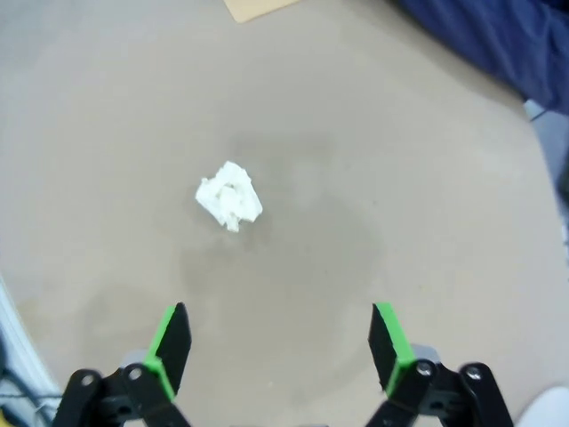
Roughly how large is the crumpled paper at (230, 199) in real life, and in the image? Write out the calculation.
Actual span ~ 4.3 cm
Edge pixels: (214, 176), (246, 221)
Span in the image = sqrt((246 - 214)**2 + (221 - 176)**2) = 55 px
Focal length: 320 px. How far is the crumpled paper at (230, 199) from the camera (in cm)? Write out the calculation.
Depth = focal length * actual span / span in the image = 320 * 4.3 / 55 = 25.0 cm
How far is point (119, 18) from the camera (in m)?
0.238
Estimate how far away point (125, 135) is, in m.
0.247
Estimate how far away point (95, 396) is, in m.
0.074
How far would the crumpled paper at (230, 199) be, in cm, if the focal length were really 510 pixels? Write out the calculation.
Depth = focal length * actual span / span in the image = 510 * 4.3 / 55 = 39.9 cm
